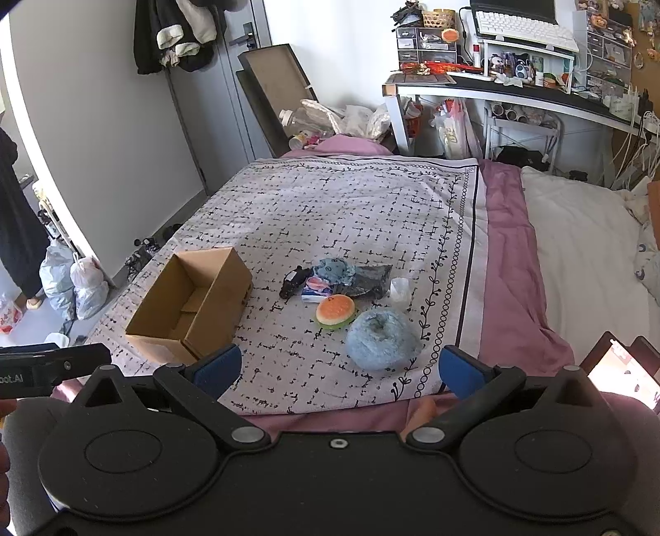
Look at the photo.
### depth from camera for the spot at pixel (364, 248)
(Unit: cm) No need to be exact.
58 cm.

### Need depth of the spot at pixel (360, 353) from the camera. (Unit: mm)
376 mm.

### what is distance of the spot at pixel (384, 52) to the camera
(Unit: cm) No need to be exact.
103 cm.

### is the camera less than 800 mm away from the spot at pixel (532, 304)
Yes.

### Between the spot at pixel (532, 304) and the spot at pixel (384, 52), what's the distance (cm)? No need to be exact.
115 cm.

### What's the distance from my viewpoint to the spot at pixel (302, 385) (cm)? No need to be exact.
40 cm.

